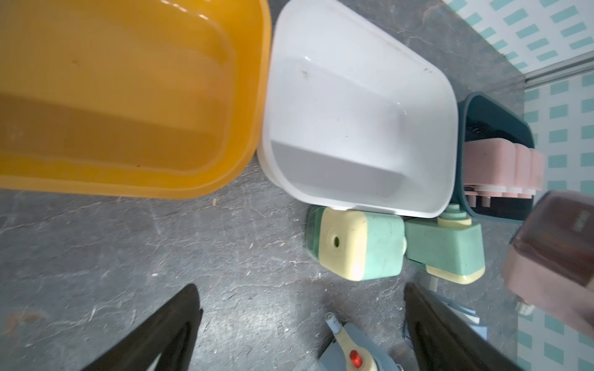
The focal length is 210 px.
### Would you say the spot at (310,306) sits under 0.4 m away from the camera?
yep

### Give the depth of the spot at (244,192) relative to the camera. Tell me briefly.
The spot at (244,192) sits about 0.202 m away.

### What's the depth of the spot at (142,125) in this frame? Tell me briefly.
I'd estimate 0.164 m.

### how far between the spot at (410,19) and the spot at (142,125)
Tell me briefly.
Around 0.388 m, point to point.

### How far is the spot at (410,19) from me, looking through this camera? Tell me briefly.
0.322 m.

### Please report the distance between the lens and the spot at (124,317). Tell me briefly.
Its depth is about 0.158 m.

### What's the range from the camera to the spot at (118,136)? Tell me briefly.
Estimated at 0.157 m.

